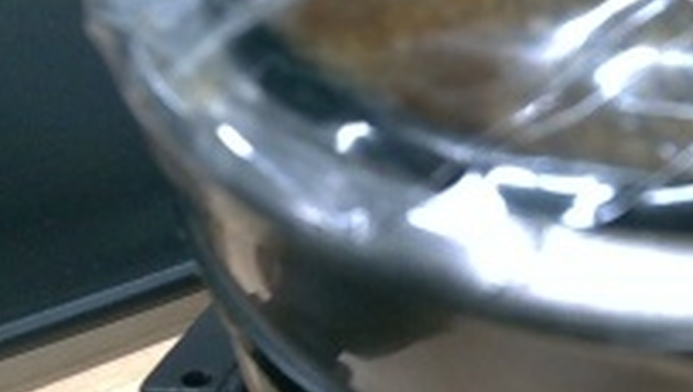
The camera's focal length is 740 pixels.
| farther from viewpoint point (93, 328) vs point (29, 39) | point (29, 39) |
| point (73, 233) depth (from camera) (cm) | 22.1 |
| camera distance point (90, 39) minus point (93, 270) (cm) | 5.9 |
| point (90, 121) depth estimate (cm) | 24.7 |
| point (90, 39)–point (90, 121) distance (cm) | 3.9 |
